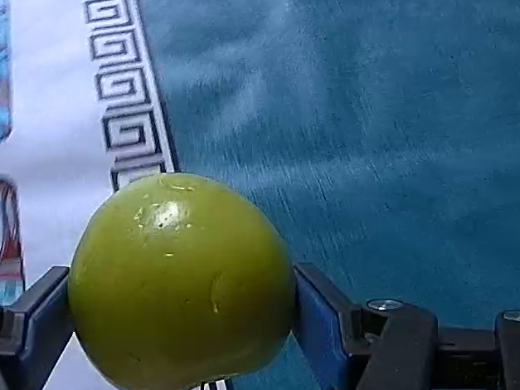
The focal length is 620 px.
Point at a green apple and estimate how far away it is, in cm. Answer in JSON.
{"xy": [182, 284], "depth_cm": 11.8}
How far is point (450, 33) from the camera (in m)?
0.297
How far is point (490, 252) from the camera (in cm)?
22.7
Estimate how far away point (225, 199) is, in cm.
13.1
